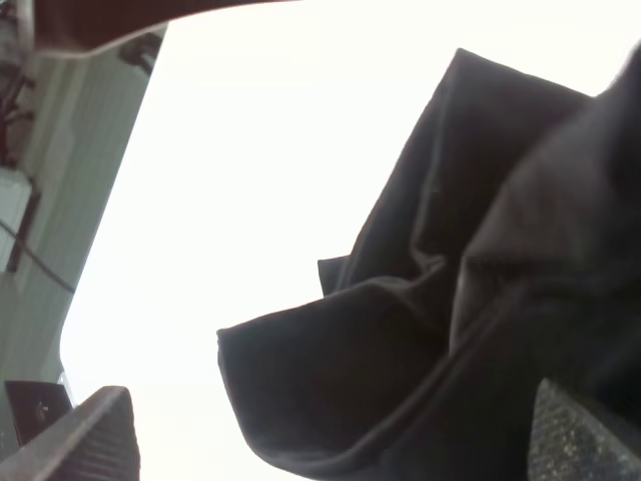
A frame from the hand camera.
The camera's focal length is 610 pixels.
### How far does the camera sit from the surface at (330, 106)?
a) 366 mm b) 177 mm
a) 366 mm

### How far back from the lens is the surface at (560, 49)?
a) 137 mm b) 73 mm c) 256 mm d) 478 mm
c) 256 mm

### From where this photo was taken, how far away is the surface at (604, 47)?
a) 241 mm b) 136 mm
a) 241 mm

